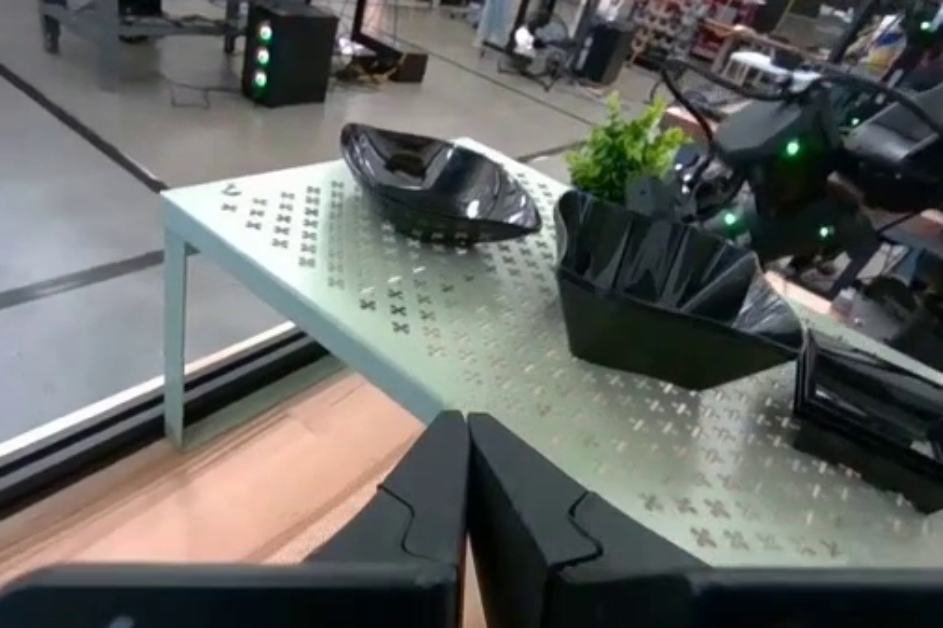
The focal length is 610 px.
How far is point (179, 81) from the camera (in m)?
3.424
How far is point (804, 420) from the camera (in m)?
0.199
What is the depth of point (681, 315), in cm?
19.3
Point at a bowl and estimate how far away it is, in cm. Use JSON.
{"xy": [433, 181], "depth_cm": 28.7}
